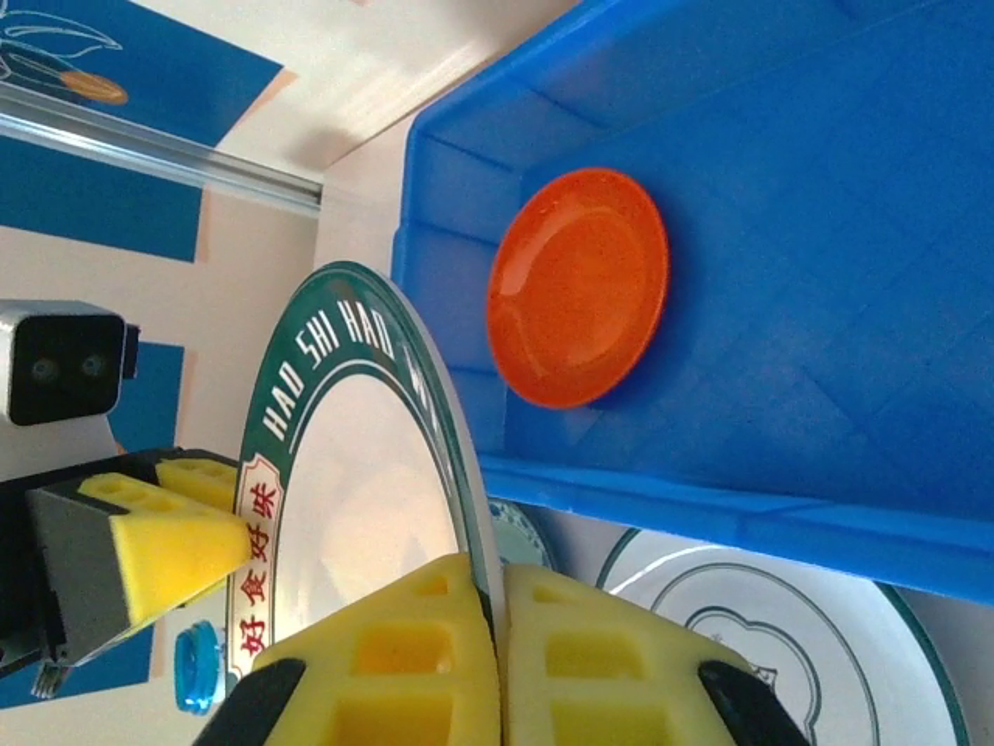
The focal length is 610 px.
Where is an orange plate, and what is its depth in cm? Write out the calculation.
Pixel: (578, 288)
Opposite edges: (548, 408), (607, 170)
Apparent span = √((607 - 548)² + (408 - 170)²) = 245 px
Real span ≈ 14.9 cm
Distance from the camera = focal length × real span / apparent span = 610 × 14.9 / 245 = 37.1 cm
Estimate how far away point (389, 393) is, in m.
0.140
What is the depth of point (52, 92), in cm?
65.2
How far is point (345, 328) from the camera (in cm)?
14.9
